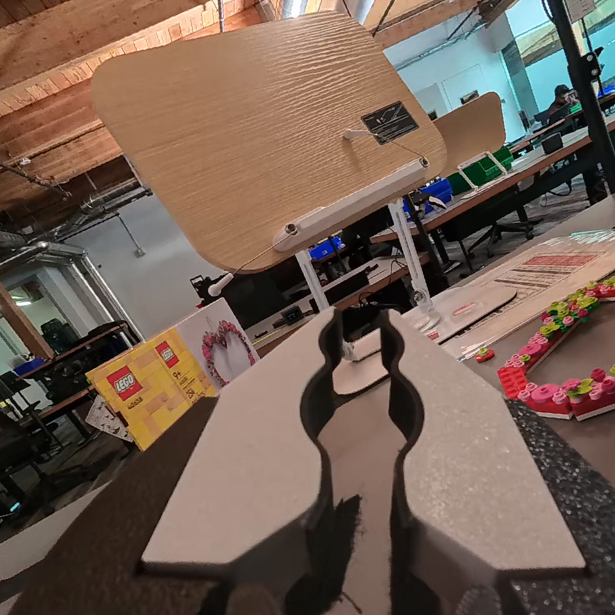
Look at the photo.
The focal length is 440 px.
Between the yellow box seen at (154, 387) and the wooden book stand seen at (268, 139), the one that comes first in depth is the yellow box.
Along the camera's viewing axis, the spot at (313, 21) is fifty-six centimetres out.
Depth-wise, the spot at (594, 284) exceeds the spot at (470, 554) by twenty-eight centimetres.
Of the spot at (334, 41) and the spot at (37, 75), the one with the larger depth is the spot at (37, 75).
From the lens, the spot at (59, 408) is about three hundred ninety-five centimetres away.
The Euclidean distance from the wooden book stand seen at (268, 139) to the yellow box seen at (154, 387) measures twenty-eight centimetres.
